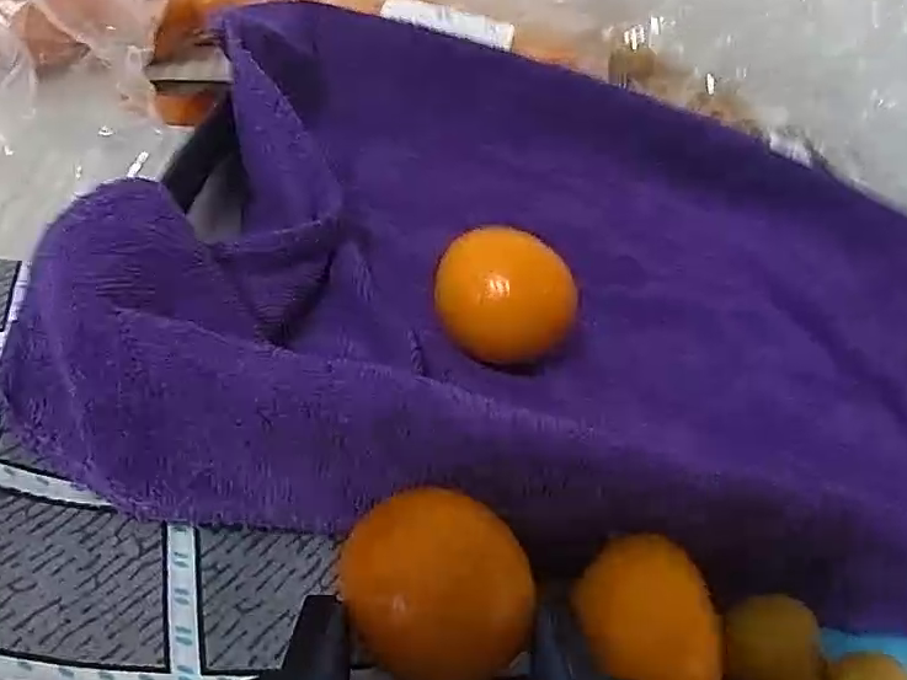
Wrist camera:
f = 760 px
> camera to the orange at <433, 573> distance pls
around 0.110 m
> With the gripper opened to 0.064 m, will the orange at <433, 573> fit between the fingers? (Y/N)
Y
> Tell me the distance from the viewpoint to the purple towel.
around 0.211 m
